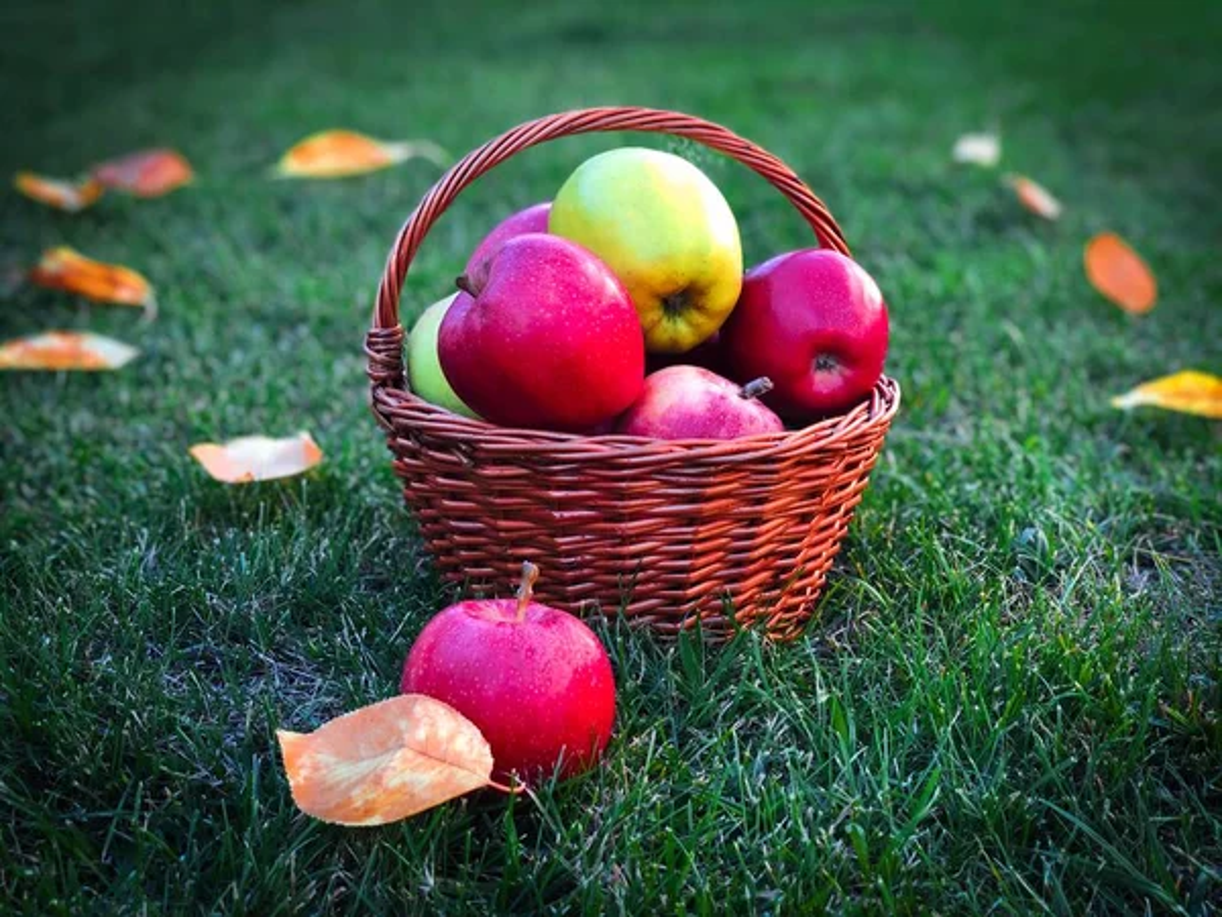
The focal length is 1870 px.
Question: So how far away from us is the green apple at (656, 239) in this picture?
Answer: Depth: 73.0 cm.

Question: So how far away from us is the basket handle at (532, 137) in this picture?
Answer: Depth: 72.8 cm.

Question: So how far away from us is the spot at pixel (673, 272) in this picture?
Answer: Depth: 73.2 cm.

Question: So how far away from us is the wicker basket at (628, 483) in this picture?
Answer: Depth: 67.5 cm.

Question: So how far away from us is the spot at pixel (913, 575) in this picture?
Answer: Depth: 77.2 cm.

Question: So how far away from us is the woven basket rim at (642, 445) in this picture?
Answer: Depth: 67.1 cm.

